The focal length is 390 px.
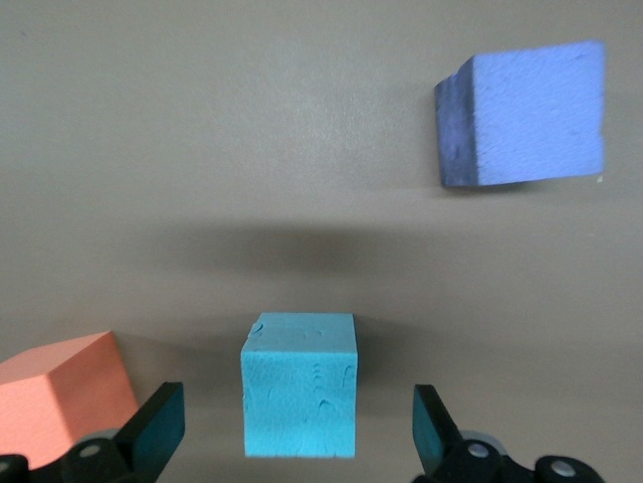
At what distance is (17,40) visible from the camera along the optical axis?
225 mm

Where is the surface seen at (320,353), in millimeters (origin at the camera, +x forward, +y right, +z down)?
(194, -2, 54)

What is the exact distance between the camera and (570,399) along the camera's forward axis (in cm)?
26.5

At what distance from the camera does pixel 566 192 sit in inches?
9.52

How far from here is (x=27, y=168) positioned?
23.7cm

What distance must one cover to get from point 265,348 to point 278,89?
14.9 centimetres

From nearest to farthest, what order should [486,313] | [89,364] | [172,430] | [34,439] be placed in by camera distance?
[172,430] < [34,439] < [89,364] < [486,313]

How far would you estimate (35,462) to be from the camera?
0.199 m

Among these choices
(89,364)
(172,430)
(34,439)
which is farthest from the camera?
(89,364)

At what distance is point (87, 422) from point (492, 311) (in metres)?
0.251

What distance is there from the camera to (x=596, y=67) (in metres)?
0.170

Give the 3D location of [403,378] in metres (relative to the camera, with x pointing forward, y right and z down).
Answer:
(0.261, 0.053, 0.089)

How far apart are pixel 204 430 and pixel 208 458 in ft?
0.072

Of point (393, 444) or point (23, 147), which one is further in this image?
point (393, 444)

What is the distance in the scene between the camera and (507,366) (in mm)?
261

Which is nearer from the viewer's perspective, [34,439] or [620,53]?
[34,439]

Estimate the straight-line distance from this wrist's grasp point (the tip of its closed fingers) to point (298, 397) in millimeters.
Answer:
36

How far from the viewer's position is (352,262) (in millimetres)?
248

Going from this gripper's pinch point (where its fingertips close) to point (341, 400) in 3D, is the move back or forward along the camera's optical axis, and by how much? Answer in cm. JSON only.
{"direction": "forward", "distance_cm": 3.3}

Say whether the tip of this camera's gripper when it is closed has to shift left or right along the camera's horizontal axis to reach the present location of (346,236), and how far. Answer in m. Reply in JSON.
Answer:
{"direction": "right", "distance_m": 0.024}

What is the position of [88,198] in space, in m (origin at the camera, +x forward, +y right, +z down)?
(0.240, -0.146, -0.029)

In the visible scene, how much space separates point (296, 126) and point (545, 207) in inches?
6.41

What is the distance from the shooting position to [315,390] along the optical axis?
0.648 ft

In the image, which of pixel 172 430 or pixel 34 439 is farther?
pixel 34 439

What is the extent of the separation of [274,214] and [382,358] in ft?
0.388

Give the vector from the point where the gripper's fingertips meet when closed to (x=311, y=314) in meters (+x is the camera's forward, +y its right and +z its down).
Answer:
(0.087, 0.002, -0.018)

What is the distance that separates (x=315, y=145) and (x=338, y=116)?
2.2cm
